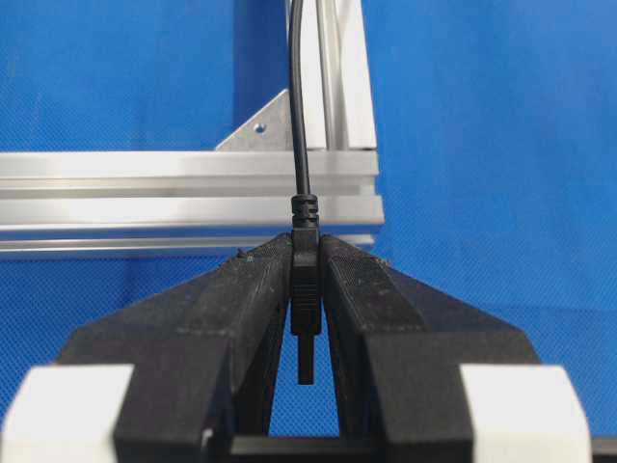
Distance (point (353, 177), point (530, 293)) (inches): 3.3
Distance (point (120, 318), point (381, 314)) (inches): 1.4
Distance (point (599, 319), point (342, 260)) (inches): 6.1
measured depth of point (381, 314) (inches): 3.3
sensor-to-point (120, 318) distance (inches): 3.1
point (79, 127) range from camera (inches): 9.6
